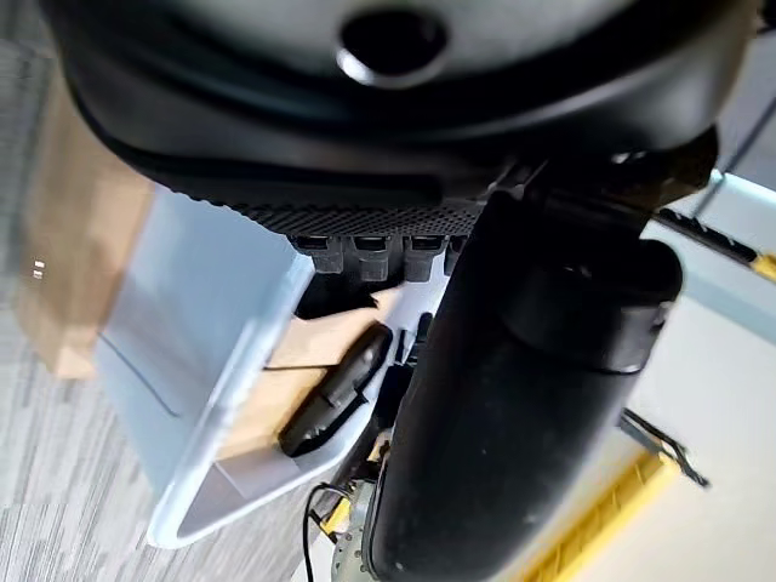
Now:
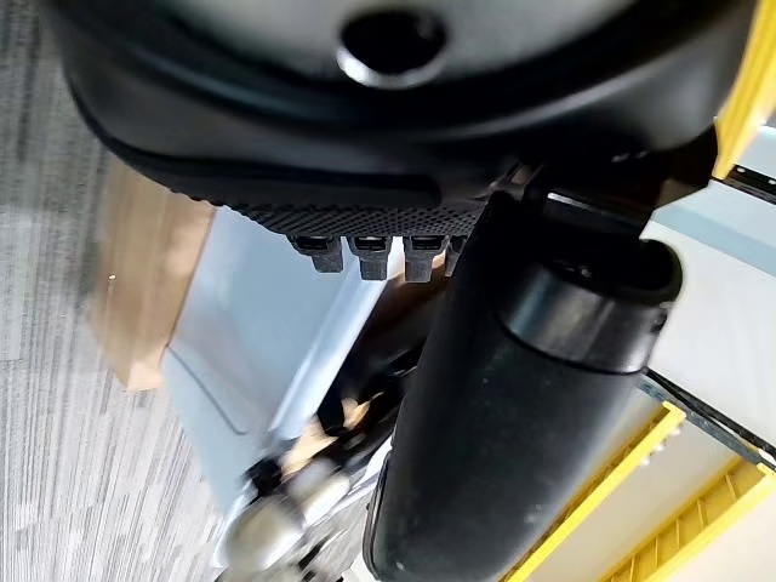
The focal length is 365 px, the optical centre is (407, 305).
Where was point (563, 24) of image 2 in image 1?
on the gripper
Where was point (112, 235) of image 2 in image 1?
[43, 218]
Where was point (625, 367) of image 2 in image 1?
on the gripper
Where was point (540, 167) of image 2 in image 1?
on the gripper
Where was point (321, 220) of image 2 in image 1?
on the gripper
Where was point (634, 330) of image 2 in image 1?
on the gripper
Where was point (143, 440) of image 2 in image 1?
[68, 438]
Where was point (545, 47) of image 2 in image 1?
on the gripper
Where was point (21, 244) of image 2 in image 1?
out of view
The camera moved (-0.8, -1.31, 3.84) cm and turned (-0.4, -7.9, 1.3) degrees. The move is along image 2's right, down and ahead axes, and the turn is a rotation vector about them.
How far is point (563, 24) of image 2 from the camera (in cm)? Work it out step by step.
Same point in image 1: it moves with the camera, so can't triangulate
Depth: about 4.0 cm
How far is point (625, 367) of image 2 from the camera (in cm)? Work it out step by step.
Same point in image 1: it moves with the camera, so can't triangulate
Depth: about 5.5 cm
